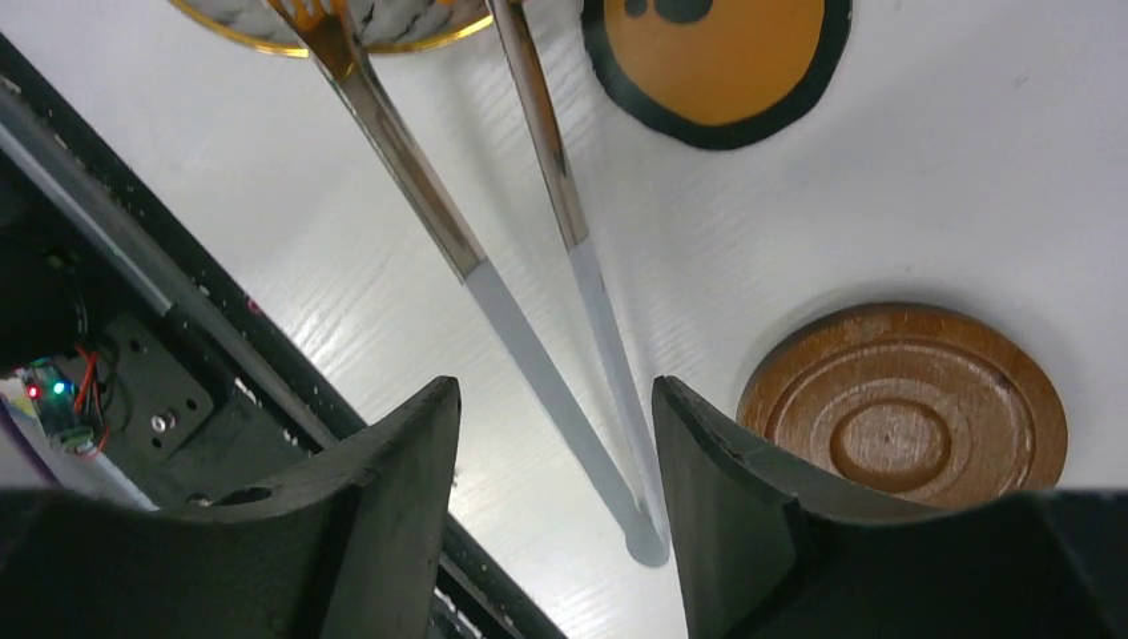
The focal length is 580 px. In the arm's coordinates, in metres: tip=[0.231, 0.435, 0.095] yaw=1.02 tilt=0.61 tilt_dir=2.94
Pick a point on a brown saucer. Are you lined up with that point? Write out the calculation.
Brown saucer: at (894, 393)
Spot straight below the gripper: (606, 299)
Offset right in the image ≈ 0.106 m
Offset up in the image ≈ -0.025 m
Image right, in the arm's axes = (cos(yaw), sin(yaw)) = (cos(1.02), sin(1.02)) = (0.523, 0.852)
Image up, in the arm's axes = (-sin(yaw), cos(yaw)) = (-0.852, 0.523)
Move = offset right × image right + offset up × image up = 0.106 × (0.523, 0.852) + (-0.025) × (-0.852, 0.523) = (0.077, 0.077) m
Target = tip + move = (0.231, 0.435) + (0.077, 0.077) = (0.308, 0.512) m
Distance to move = √(0.077² + 0.077²) = 0.109 m
Lined up (within 0.02 m)? 0.109 ≥ 0.02, so no
